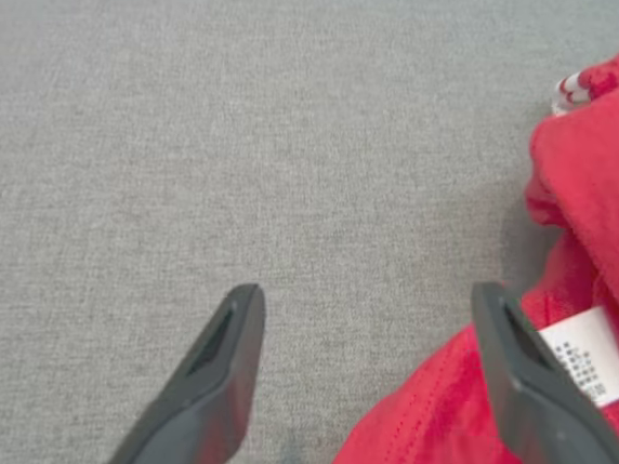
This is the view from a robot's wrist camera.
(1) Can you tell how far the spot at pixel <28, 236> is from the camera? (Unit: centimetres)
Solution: 21.6 centimetres
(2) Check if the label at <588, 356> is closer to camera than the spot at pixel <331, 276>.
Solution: yep
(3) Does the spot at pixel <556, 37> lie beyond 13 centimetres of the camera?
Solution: yep
